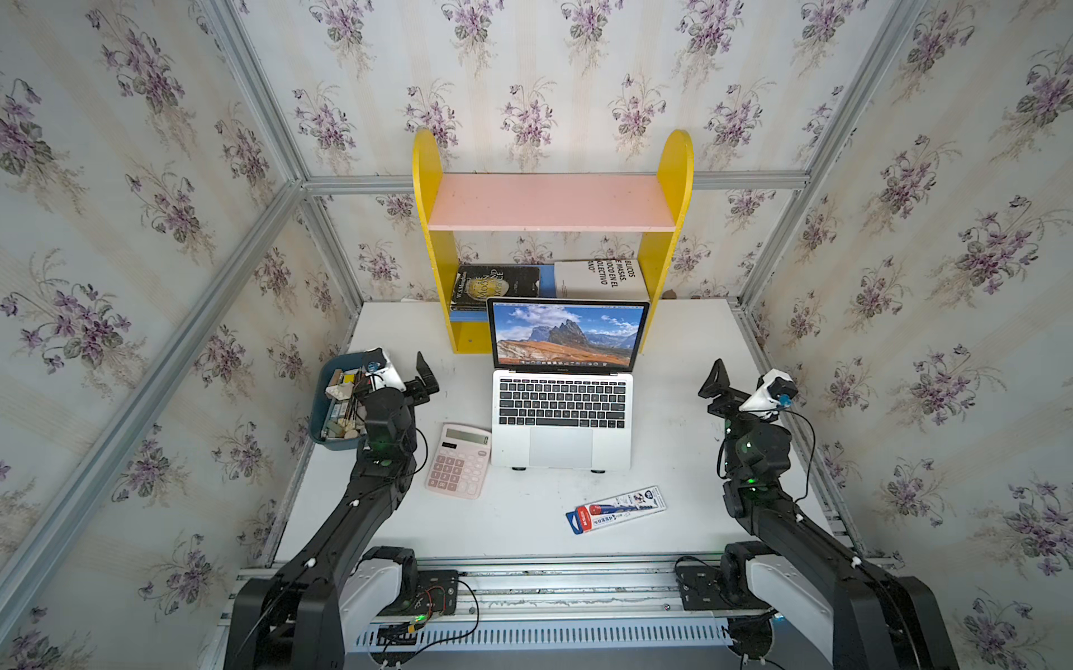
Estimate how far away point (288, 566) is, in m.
0.44
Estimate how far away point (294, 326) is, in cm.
95.5
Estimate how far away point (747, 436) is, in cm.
63.5
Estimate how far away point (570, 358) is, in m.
0.85
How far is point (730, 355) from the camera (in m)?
1.11
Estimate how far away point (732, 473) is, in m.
0.69
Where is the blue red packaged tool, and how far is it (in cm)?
(628, 506), 83.6 cm
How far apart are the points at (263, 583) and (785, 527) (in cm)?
63.6
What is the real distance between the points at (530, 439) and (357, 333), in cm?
61.0
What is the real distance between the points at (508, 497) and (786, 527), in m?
0.51
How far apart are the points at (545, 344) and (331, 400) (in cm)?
54.7
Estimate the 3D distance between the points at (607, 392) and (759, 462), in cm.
33.6
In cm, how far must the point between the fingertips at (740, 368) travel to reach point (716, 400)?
9.6
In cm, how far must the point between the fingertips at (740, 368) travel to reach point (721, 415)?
10.3
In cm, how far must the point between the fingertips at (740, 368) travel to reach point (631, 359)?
20.7
